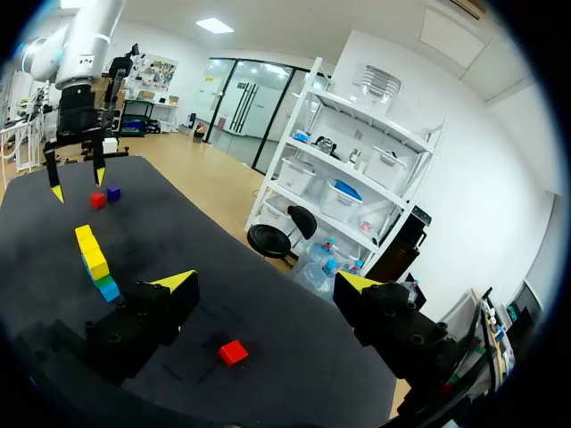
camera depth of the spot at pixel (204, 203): 2.0 metres
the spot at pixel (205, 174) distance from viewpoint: 2.7 metres
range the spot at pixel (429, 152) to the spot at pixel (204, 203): 2.2 metres
